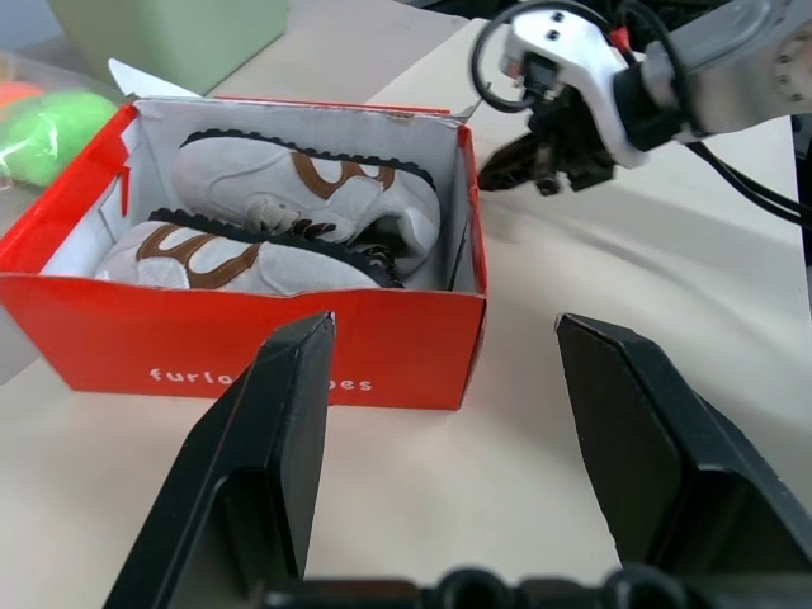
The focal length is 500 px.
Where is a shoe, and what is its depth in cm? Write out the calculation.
Pixel: (249, 180)
Endpoints: (179, 152), (438, 227)
Apparent span = sqrt((438 - 179)^2 + (227 - 152)^2) = 270 px
True span ≈ 14.6 cm
Depth = focal length * true span / apparent span = 500 * 14.6 / 270 = 27.0 cm
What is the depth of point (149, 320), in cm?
19.7
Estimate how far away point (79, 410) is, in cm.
23.6
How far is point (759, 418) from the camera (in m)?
0.254
